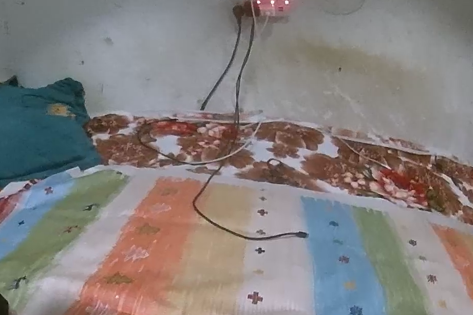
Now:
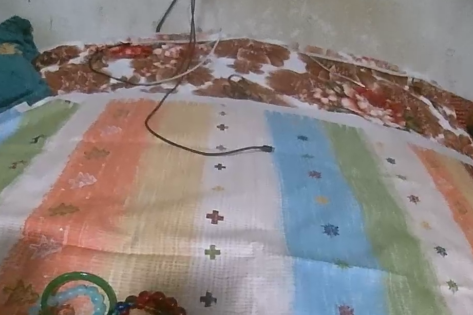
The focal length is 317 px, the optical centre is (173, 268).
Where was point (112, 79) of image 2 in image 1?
[160, 154]
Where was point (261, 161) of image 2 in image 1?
[296, 246]
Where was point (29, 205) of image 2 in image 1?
[84, 270]
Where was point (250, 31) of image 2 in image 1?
[287, 111]
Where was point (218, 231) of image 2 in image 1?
[258, 311]
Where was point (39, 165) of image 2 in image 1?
[93, 233]
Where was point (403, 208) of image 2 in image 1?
[422, 288]
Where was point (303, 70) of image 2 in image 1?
[335, 153]
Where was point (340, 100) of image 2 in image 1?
[368, 184]
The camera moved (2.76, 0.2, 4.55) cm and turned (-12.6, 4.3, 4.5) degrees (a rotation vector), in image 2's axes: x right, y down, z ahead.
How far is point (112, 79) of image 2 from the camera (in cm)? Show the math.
In image 1: (160, 154)
Lens distortion: too large to triangulate
Estimated depth ≈ 67.2 cm
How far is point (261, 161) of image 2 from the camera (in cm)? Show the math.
In image 1: (296, 246)
Lens distortion: too large to triangulate
Estimated depth ≈ 43.7 cm
